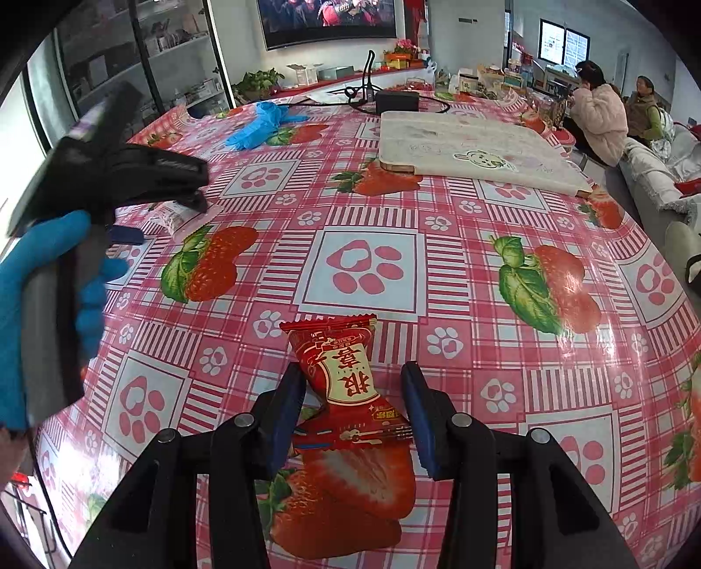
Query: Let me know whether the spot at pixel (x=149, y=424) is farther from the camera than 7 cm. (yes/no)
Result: Yes
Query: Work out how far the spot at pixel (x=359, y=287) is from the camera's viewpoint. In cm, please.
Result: Around 15.7 cm
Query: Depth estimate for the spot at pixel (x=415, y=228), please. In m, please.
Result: Around 0.182 m
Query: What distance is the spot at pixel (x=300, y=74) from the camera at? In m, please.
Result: Around 1.604 m
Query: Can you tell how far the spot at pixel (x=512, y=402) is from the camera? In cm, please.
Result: Around 11.0 cm
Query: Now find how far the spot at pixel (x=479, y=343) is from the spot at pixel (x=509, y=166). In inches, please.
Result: Around 7.9 in
